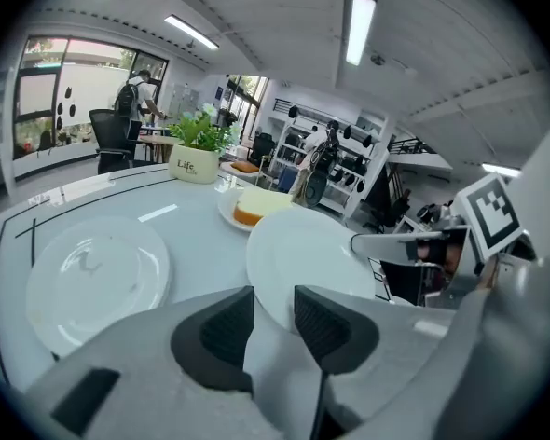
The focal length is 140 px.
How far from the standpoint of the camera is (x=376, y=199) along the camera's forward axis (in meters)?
4.579

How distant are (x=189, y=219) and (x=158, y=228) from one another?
0.048 m

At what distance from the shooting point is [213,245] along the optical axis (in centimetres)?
16.7

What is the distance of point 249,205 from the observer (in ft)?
0.721

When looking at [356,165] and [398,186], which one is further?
[398,186]

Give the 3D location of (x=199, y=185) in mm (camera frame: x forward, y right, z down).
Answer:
(293, -172, -77)

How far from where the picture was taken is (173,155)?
0.259m

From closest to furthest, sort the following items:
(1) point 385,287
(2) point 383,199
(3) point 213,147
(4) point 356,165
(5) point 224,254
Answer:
(5) point 224,254, (1) point 385,287, (3) point 213,147, (4) point 356,165, (2) point 383,199

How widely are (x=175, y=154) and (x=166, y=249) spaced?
0.249 meters

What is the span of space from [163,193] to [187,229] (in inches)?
4.65

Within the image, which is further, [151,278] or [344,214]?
[344,214]

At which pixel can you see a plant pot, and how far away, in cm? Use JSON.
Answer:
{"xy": [198, 166], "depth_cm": 27.8}

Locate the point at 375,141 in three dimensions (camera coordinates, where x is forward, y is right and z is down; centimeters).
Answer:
(222.6, 200.9, -155.8)

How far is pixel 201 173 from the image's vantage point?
0.290m

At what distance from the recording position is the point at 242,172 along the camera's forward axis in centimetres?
253.9

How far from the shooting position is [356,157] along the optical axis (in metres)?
2.549

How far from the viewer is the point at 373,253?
0.133 metres

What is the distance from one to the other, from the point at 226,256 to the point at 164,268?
70 mm
